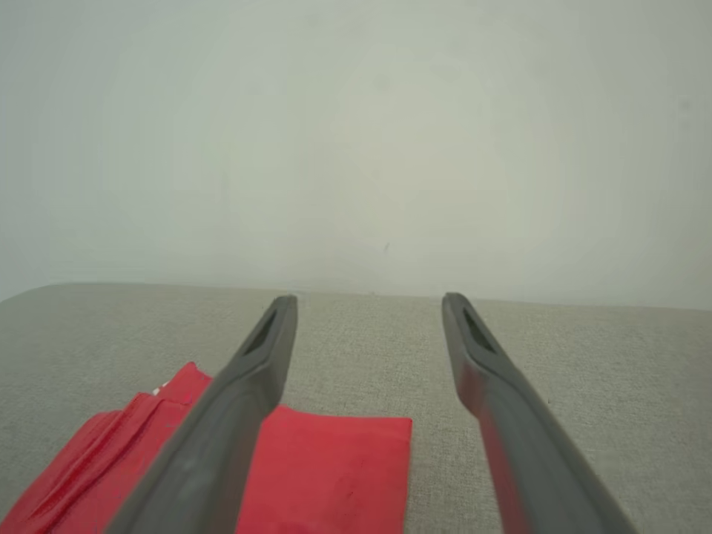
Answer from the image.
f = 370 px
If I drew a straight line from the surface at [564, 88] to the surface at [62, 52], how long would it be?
753 millimetres
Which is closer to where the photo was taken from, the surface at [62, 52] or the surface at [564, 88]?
the surface at [564, 88]
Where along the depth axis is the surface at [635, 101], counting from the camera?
434 millimetres
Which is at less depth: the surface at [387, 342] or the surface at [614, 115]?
the surface at [387, 342]
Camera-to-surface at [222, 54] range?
549 millimetres
